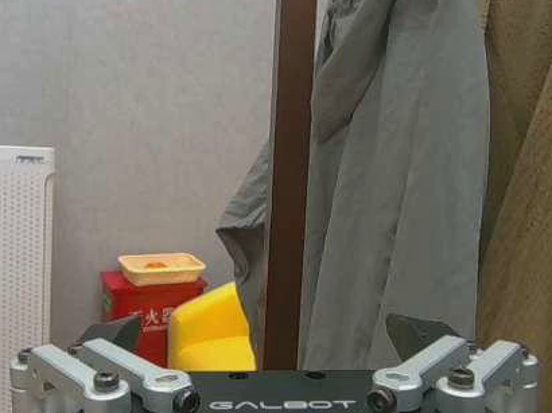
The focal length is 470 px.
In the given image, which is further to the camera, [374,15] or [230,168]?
[230,168]

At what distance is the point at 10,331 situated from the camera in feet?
4.103

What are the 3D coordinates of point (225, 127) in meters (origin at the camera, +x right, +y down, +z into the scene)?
(-0.223, -0.339, 2.000)

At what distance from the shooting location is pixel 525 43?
0.350m

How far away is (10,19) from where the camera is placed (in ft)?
4.998

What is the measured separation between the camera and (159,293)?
143.8 cm

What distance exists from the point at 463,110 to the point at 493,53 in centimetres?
9.3

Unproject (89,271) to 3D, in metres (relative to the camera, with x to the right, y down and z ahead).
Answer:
(-0.735, 0.254, 1.783)

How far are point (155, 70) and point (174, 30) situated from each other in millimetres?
182

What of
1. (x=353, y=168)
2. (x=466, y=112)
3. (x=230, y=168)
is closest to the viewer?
(x=466, y=112)

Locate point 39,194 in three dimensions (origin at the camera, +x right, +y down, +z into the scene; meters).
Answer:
(-0.653, -0.033, 1.231)

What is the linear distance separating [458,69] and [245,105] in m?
1.768

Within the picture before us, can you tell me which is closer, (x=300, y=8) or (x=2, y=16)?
(x=300, y=8)

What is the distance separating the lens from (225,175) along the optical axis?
2.027 meters

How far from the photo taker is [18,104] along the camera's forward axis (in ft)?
5.179

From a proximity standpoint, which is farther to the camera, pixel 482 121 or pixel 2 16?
pixel 2 16

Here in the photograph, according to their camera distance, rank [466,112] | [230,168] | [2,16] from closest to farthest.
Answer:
[466,112] → [2,16] → [230,168]

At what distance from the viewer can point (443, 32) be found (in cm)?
32.7

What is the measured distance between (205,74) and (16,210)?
1.000 metres

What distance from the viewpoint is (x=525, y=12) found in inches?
13.93

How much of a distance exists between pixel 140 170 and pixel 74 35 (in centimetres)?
55.9

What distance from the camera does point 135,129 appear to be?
5.945ft

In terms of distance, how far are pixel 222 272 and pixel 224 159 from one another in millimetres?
480
